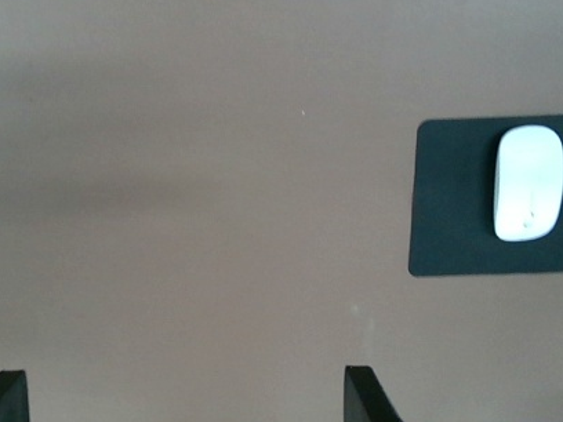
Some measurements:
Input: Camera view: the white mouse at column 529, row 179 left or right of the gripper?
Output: Right, judging by the image.
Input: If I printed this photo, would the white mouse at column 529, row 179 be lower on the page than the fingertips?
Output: No.
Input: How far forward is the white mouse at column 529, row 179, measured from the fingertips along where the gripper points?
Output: About 318 millimetres.
